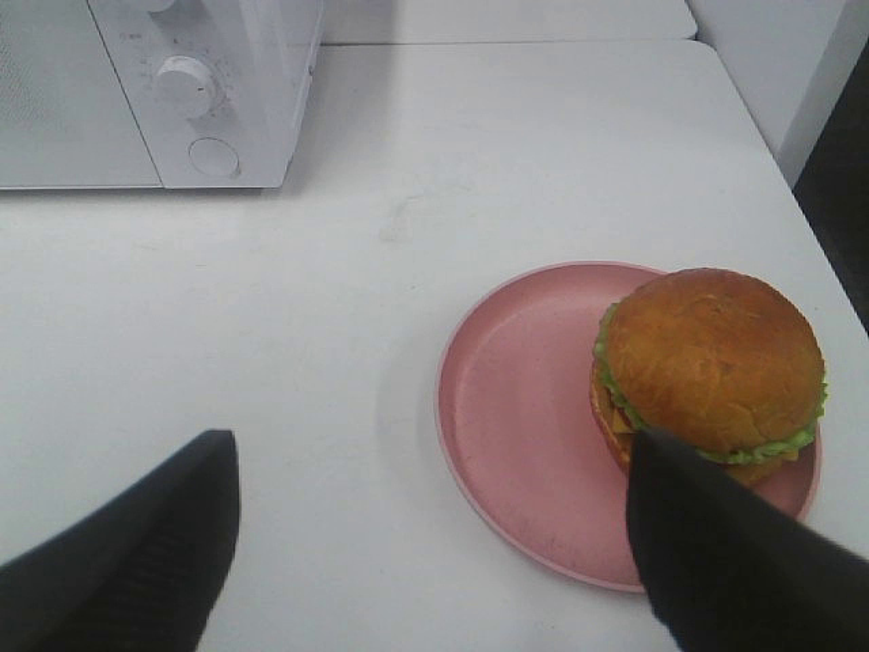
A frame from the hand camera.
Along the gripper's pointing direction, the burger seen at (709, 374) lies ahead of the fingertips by 16.8cm.
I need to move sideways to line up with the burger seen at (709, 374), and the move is 12.6cm to the right.
